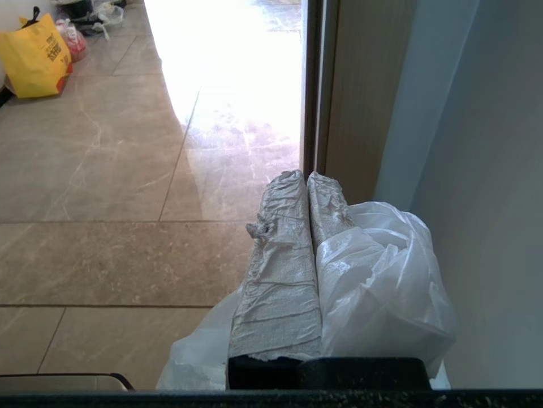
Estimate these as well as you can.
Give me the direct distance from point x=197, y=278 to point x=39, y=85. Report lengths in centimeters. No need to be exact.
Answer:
around 111 cm
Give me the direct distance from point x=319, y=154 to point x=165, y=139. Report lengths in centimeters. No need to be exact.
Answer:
around 88 cm
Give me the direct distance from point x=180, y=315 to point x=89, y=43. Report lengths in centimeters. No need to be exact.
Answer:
around 163 cm
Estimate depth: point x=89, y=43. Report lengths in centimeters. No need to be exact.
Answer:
around 183 cm
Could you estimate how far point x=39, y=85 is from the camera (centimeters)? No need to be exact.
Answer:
around 142 cm
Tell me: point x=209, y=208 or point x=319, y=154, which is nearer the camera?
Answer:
point x=319, y=154
